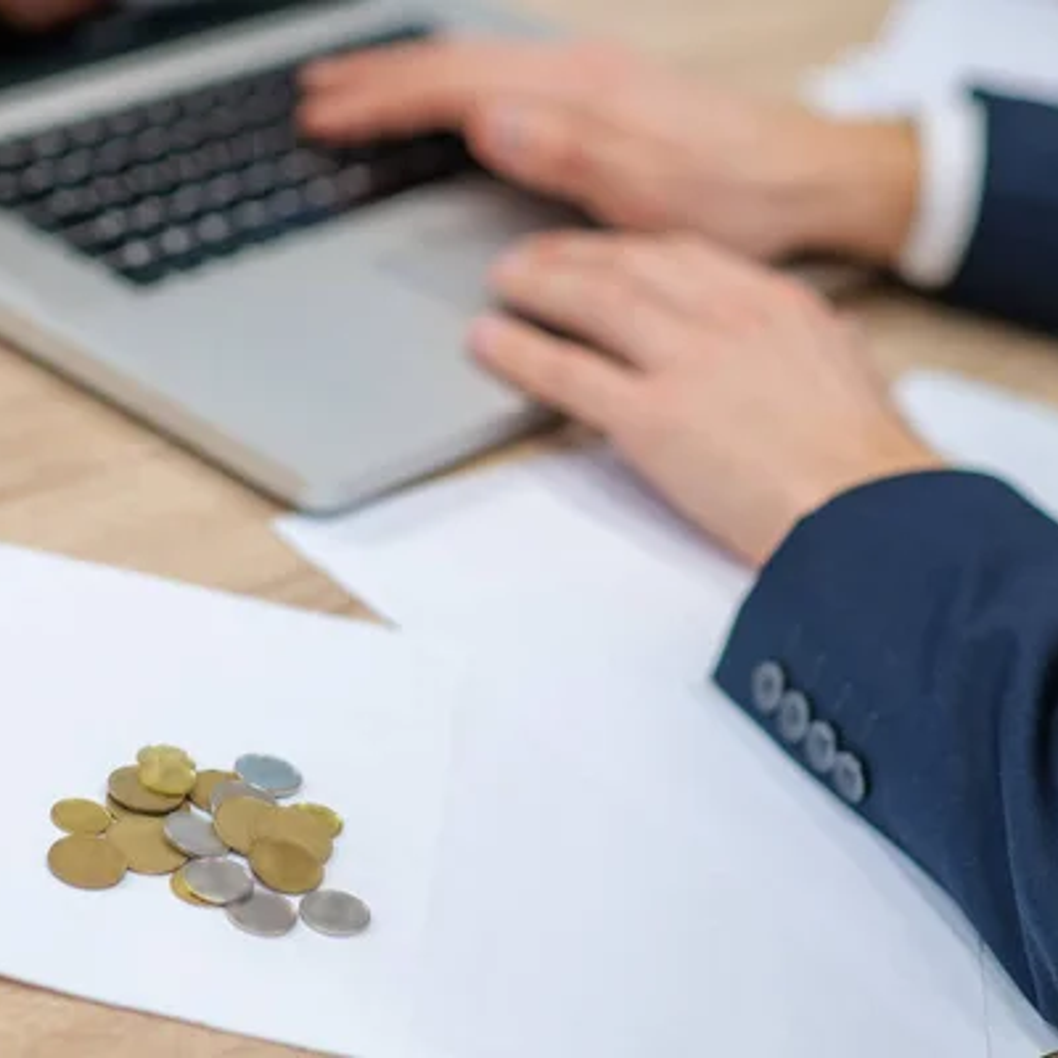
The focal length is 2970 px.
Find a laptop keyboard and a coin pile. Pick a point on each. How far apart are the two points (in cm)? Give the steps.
Laptop keyboard: pixel (191, 175), depth ~ 111.2 cm
Coin pile: pixel (212, 842), depth ~ 85.8 cm
Gap across the image ~ 22.5 cm
Depth gap = 111.2 - 85.8 = 25.4 cm
Total distance = sqrt(gap across the image**2 + depth gap**2) = sqrt(22.5**2 + 25.4**2) = 33.9 cm
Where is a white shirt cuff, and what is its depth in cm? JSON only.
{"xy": [945, 189], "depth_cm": 117.5}
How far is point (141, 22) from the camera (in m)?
1.17
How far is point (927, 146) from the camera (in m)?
1.19
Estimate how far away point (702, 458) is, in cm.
102.4
